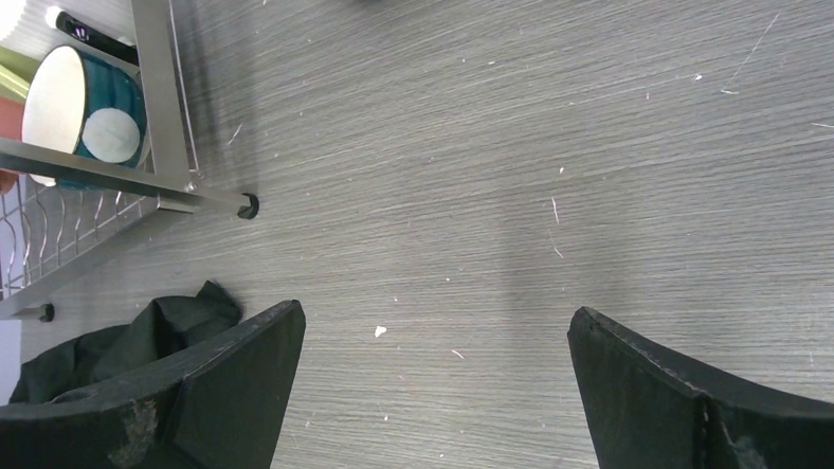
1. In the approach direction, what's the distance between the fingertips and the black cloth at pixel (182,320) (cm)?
12.4 cm.
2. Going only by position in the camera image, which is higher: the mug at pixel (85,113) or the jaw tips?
The mug at pixel (85,113).
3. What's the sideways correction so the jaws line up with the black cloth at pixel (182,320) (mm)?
Left 215 mm.
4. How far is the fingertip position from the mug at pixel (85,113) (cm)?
34.7 cm.
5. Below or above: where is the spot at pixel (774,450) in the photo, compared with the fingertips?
Below.
